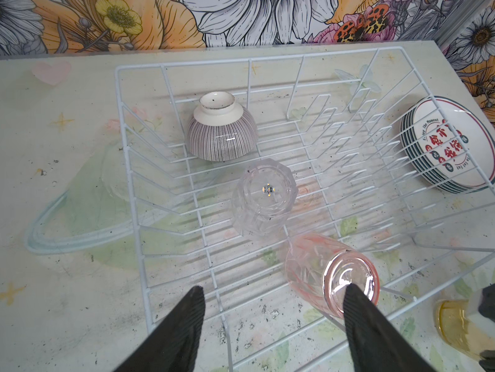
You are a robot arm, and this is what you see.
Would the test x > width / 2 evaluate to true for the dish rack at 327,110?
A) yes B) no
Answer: A
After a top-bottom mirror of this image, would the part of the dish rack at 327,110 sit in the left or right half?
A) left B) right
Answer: B
